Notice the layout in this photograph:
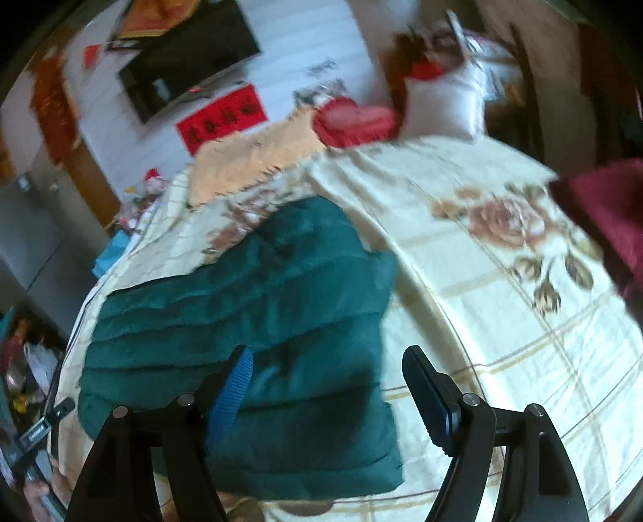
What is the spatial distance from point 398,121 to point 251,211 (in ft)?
2.328

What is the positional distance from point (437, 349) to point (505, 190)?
337 millimetres

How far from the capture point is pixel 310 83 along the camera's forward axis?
92.1 centimetres

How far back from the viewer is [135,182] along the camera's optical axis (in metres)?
1.113

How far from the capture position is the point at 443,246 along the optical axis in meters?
0.290

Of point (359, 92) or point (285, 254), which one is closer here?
point (285, 254)

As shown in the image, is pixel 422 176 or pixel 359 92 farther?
pixel 359 92

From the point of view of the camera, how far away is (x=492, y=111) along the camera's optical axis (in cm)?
61.4

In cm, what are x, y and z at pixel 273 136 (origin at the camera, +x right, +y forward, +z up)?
(-22.0, 92.0, 64.2)

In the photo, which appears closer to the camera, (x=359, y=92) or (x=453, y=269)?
(x=453, y=269)

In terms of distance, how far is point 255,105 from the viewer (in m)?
0.977

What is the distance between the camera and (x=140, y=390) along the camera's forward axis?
0.548ft

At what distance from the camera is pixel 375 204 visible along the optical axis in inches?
15.76

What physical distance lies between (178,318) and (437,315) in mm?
252

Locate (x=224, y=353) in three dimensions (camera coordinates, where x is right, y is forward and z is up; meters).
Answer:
(-0.078, 0.179, -0.054)

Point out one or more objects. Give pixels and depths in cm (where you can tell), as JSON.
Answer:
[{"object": "maroon cloth", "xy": [603, 209]}, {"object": "bedspread", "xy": [482, 281], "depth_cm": 23.5}, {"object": "bed", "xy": [455, 268], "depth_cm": 25.9}]

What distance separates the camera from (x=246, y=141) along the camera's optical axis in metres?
0.961

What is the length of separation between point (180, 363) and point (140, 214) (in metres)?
1.232
